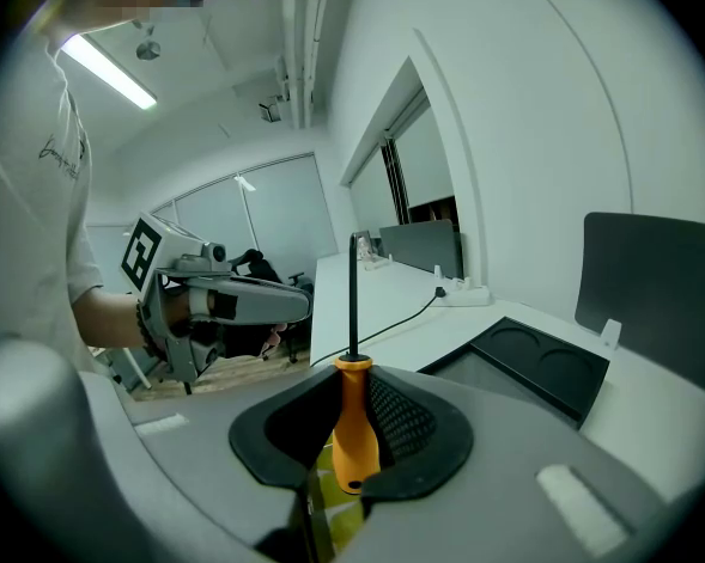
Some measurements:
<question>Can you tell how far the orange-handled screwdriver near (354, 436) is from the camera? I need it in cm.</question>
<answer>Depth: 9.9cm.</answer>
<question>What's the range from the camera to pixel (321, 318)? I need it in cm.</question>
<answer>About 68.3cm from the camera.</answer>
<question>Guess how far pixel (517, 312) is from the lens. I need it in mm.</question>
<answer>Maybe 383mm.</answer>
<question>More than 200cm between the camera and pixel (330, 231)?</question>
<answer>Yes</answer>
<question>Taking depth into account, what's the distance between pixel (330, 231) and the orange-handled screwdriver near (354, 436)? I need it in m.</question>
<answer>Around 2.753m, point to point.</answer>
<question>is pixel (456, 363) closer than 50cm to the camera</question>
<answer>Yes</answer>
